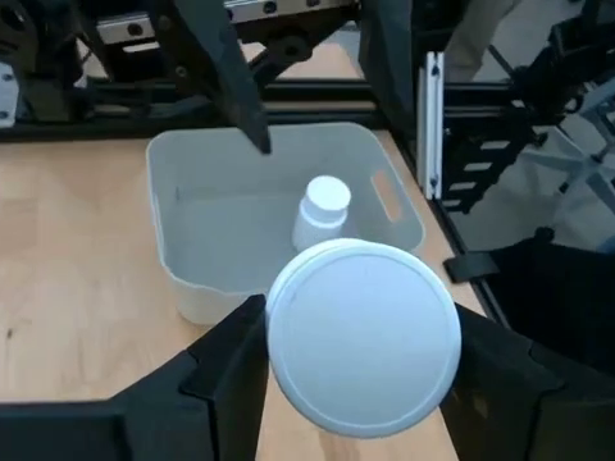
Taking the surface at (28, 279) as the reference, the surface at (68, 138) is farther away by 8 cm.
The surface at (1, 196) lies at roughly 34 cm from the camera.
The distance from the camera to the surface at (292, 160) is 37 cm.
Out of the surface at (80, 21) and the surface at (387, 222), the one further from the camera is the surface at (387, 222).
